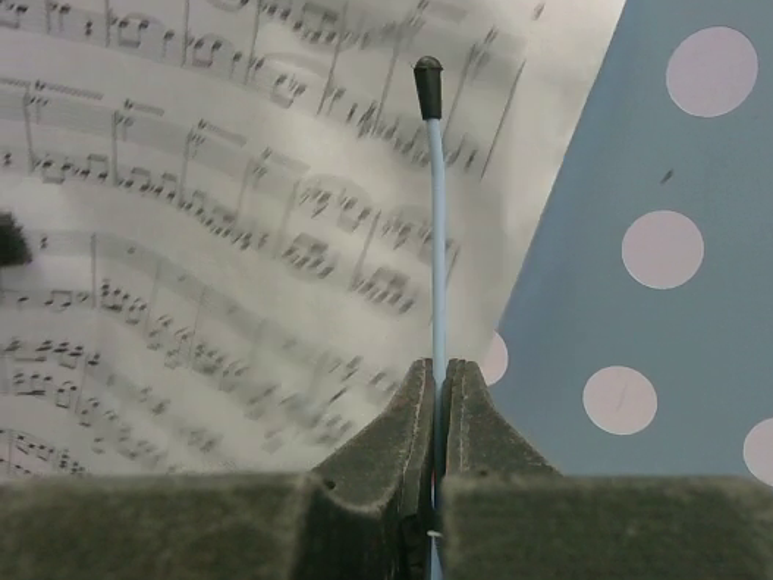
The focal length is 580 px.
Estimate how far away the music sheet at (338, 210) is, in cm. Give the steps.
True size ≈ 15.5 cm
Edge pixels: (12, 210), (540, 210)
Apparent size = 540 − 12 = 528 px
Depth = focal length × true size / apparent size = 580 × 15.5 / 528 = 17.0 cm
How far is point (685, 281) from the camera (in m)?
0.146
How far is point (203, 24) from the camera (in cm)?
15.2
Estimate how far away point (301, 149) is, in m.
0.152
